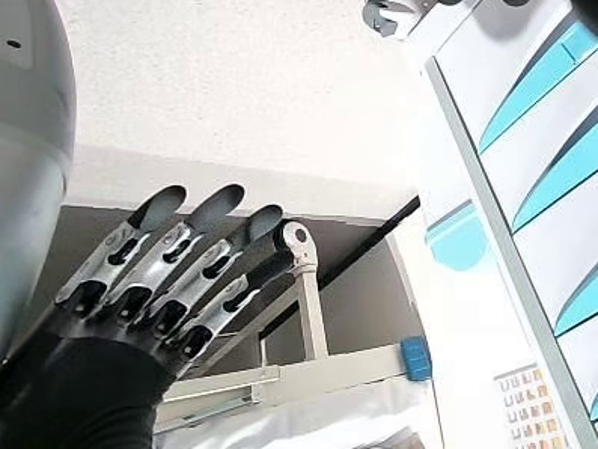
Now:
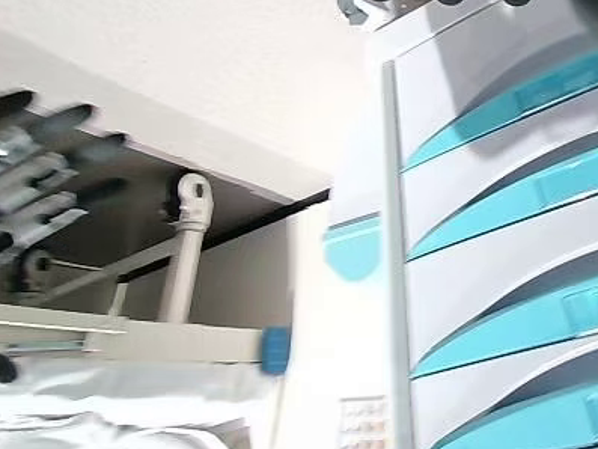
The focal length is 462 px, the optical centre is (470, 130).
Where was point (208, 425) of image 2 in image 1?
[379, 441]
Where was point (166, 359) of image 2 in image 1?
[323, 392]
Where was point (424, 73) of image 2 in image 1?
[467, 53]
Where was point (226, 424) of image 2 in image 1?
[395, 435]
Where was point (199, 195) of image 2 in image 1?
[302, 239]
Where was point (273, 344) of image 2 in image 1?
[411, 353]
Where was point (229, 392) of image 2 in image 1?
[388, 406]
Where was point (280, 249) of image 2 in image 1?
[389, 267]
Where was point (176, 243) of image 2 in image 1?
[298, 287]
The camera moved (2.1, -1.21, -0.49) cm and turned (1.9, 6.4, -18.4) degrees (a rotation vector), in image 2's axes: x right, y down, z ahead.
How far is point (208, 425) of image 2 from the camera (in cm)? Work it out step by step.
In image 1: (379, 441)
Lens distortion: too large to triangulate
Estimated depth ≈ 105.6 cm
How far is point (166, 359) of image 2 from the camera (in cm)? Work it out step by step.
In image 1: (323, 392)
Lens distortion: too large to triangulate
Estimated depth ≈ 106.9 cm
